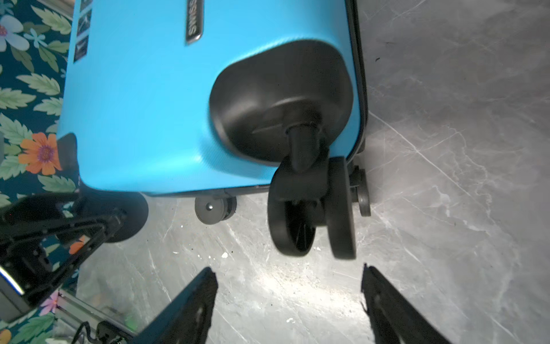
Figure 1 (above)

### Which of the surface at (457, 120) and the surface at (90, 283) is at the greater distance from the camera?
That's the surface at (90, 283).

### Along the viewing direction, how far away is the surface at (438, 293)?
About 23.3 cm.

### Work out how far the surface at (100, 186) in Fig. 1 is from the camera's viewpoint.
The camera is 16.3 cm from the surface at (100, 186) in Fig. 1.

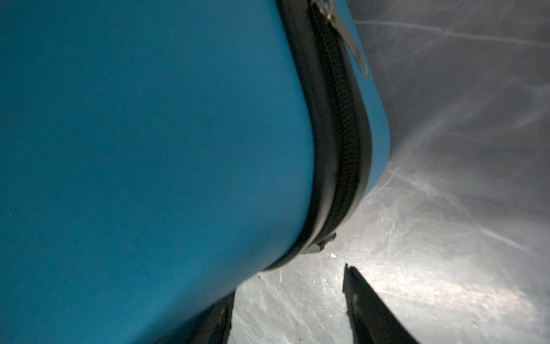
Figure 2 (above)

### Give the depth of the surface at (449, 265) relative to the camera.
Estimated at 13.2 cm.

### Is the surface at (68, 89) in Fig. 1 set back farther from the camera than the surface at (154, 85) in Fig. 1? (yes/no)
Yes.

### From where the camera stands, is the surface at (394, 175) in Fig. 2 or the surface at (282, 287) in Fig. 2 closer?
The surface at (394, 175) in Fig. 2 is closest.

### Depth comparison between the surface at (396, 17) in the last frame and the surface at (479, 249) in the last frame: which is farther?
I think the surface at (396, 17) in the last frame.

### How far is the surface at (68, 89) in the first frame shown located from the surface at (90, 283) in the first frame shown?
Approximately 57.5 cm.

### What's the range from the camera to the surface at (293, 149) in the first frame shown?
Roughly 9.7 cm.

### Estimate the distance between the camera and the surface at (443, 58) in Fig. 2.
The depth is 13.0 cm.

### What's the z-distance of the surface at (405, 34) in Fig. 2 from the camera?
About 14.3 cm from the camera.

